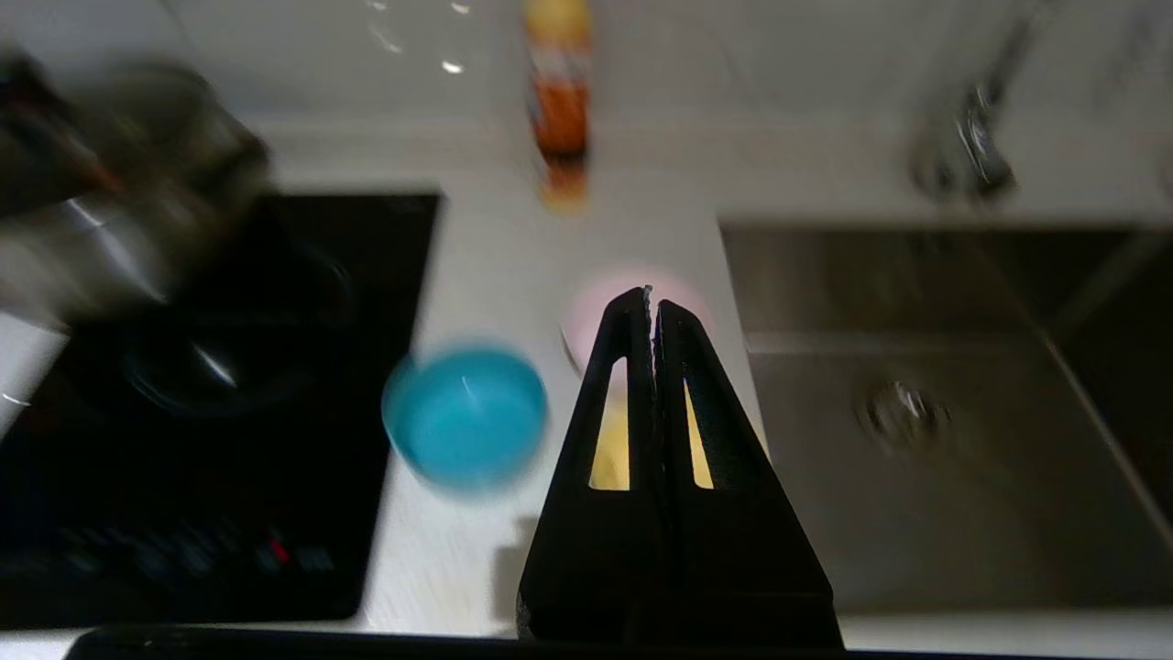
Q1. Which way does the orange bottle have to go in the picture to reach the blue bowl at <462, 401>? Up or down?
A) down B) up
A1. A) down

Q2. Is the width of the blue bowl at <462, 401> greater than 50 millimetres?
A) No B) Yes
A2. B) Yes

